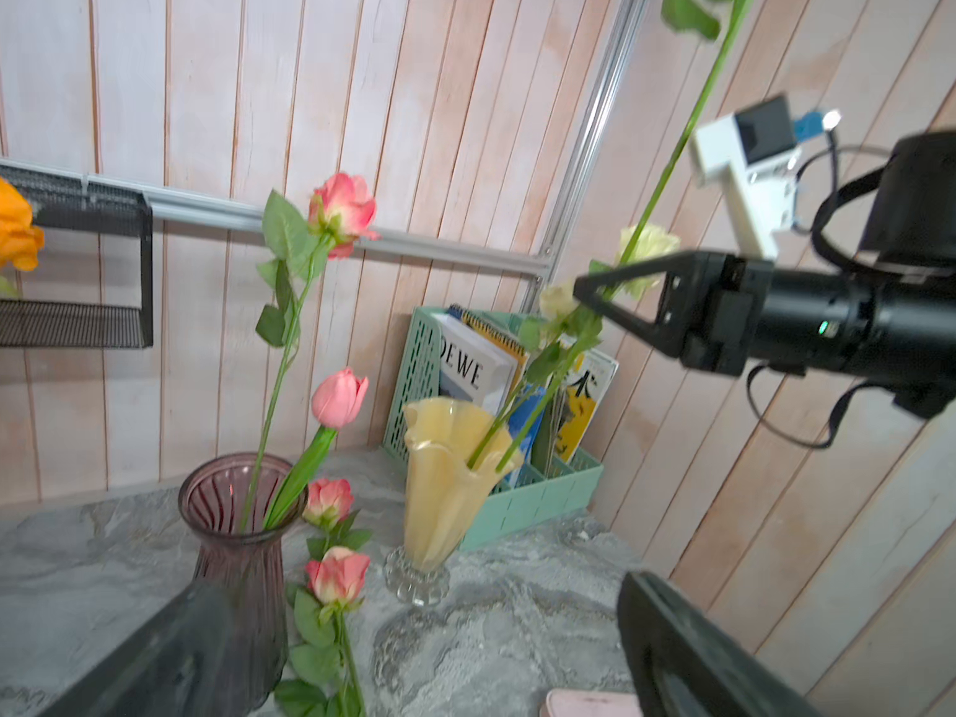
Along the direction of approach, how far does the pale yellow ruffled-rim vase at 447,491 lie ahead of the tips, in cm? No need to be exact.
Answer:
28 centimeters
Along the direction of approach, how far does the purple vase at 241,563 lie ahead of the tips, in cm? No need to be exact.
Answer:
16 centimeters
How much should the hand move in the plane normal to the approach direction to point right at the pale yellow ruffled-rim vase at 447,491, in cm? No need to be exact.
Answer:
3 centimeters right, 24 centimeters down
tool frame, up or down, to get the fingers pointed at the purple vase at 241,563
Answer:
down
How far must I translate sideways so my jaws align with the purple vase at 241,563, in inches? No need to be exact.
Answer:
5 inches left
